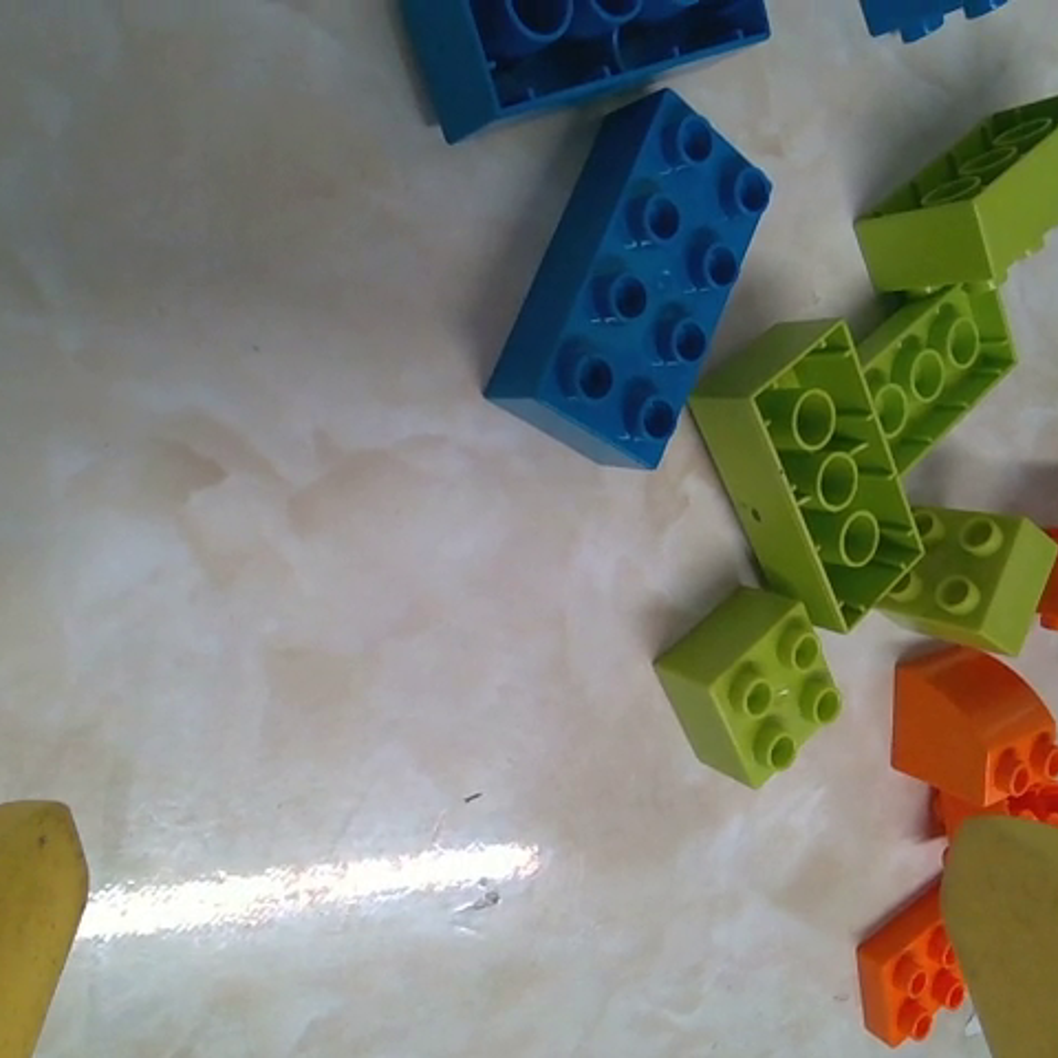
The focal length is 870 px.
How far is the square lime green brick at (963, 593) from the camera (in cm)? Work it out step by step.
Actual size ~ 3.3 cm
Edge pixels: (948, 639), (991, 514)
Size in pixels = sqrt((991 - 948)**2 + (639 - 514)**2) = 132 px
Depth = focal length * actual size / size in pixels = 870 * 3.3 / 132 = 21.8 cm
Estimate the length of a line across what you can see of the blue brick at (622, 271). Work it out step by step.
Actual size ~ 3.6 cm
Edge pixels: (553, 241), (721, 314)
Size in pixels = sqrt((721 - 553)**2 + (314 - 241)**2) = 183 px
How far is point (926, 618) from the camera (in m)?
0.22
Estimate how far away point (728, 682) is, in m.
0.19
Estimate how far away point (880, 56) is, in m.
0.21
